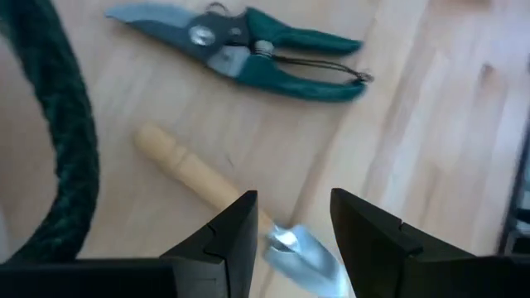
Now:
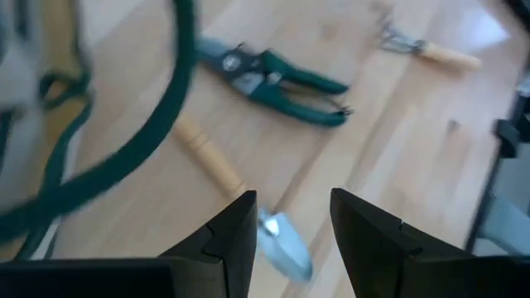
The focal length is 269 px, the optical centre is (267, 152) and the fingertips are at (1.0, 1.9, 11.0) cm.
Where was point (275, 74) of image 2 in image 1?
[263, 43]
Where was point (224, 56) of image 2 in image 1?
[190, 26]
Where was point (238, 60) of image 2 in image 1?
[210, 29]
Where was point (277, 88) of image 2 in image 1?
[270, 60]
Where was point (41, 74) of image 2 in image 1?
out of view
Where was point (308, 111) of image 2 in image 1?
[314, 85]
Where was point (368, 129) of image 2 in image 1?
[391, 94]
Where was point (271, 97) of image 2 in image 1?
[263, 74]
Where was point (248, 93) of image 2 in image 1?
[233, 73]
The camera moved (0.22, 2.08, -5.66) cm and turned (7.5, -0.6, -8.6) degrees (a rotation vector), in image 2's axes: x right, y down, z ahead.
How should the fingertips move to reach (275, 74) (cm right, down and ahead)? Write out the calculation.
In image 1: (263, 43)
Lens distortion: small
Corrected for the turn = (263, 43) rotated by (-7.5, 0.6, 8.6) degrees = (279, 83)
Parallax in y = 83 - 74 = 9 px, too small to triangulate
Depth ~ 22.9 cm
Right of the camera = (x - centre x) * depth / focal length = (275 - 267) * 22.9 / 269 = 0.7 cm
Down from the camera = (y - centre y) * depth / focal length = (74 - 152) * 22.9 / 269 = -6.6 cm
From the fingertips = (right, down, depth) - fingertips = (0.7, -6.6, 22.9) - (1.0, 1.9, 11.0) = (-0.3, -8.5, 11.9) cm
If I closed now, would that point be between the fingertips? no
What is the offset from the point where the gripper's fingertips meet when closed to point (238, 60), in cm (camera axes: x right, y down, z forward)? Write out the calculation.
In image 1: (210, 29)
Lens distortion: small
Corrected for the turn = (210, 29) rotated by (-7.5, 0.6, 8.6) degrees = (231, 63)
Parallax in x = 231 - 238 = -7 px, too small to triangulate
Depth ~ 21.9 cm
Right of the camera = (x - centre x) * depth / focal length = (238 - 267) * 21.9 / 269 = -2.4 cm
Down from the camera = (y - centre y) * depth / focal length = (60 - 152) * 21.9 / 269 = -7.5 cm
From the fingertips = (right, down, depth) - fingertips = (-2.4, -7.5, 21.9) - (1.0, 1.9, 11.0) = (-3.4, -9.4, 10.9) cm
If I closed now, would that point be between the fingertips? no
